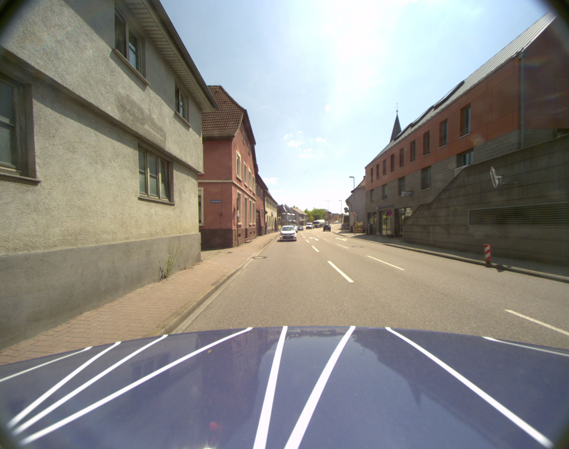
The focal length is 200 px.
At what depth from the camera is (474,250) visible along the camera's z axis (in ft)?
31.5

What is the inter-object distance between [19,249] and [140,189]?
2.54 meters

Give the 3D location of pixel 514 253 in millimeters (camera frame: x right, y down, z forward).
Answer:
(9089, 1067, 7943)

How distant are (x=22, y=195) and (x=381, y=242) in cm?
1891

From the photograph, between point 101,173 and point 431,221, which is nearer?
point 101,173

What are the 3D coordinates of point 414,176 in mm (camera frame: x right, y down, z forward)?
(11260, -4354, 17458)

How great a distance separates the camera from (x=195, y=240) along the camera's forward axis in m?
7.05

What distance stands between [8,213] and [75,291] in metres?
1.32

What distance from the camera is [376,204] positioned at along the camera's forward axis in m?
25.2

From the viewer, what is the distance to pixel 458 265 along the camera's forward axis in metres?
7.93

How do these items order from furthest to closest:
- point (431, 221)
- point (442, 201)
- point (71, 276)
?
point (431, 221), point (442, 201), point (71, 276)

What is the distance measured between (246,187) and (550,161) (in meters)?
15.4

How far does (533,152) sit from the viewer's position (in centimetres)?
730

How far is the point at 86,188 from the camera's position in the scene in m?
3.25

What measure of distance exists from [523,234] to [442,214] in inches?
164

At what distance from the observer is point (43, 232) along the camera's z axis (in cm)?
263

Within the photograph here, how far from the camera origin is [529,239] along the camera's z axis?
24.3 ft

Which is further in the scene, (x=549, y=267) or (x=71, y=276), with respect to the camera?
(x=549, y=267)

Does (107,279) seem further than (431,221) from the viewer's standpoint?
No

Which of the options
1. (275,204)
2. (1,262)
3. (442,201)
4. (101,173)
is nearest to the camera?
(1,262)

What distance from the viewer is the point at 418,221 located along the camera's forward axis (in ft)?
45.2

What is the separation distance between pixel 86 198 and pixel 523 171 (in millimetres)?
13113

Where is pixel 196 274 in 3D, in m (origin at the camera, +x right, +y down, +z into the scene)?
(-2.82, 1.49, 6.30)
